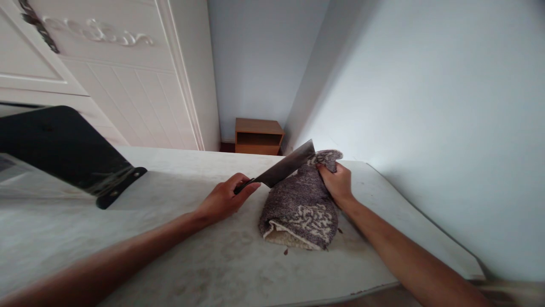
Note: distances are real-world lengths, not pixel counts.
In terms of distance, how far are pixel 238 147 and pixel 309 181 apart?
3.874 ft

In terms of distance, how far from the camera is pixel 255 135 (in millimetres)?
1313

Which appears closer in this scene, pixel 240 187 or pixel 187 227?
pixel 187 227

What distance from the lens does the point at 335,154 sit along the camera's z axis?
1.077 feet

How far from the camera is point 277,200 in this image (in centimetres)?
27.9

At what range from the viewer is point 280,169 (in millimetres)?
312

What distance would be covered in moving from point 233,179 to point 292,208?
134 mm

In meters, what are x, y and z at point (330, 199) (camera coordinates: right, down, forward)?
(0.144, 0.143, 0.315)

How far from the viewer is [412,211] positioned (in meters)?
0.352

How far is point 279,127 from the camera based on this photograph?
4.741ft

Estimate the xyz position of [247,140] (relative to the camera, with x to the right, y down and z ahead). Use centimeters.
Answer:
(-23.3, -18.5, 134.6)

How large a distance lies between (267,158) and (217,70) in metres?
1.274

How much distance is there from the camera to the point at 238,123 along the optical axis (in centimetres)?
140.2

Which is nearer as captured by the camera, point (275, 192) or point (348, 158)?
point (275, 192)

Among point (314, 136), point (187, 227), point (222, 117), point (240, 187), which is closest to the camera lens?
point (187, 227)

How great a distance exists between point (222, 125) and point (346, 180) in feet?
5.167

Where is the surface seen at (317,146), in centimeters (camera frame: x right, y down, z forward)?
(32.1, -6.4, 90.0)

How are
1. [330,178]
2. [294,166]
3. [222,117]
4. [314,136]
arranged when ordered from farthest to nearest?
1. [222,117]
2. [314,136]
3. [294,166]
4. [330,178]

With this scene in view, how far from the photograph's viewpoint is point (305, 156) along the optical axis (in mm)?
345

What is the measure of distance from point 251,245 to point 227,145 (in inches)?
65.83

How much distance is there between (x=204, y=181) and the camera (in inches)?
13.02

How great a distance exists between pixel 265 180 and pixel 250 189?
0.053 m

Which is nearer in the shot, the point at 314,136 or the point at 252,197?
the point at 252,197
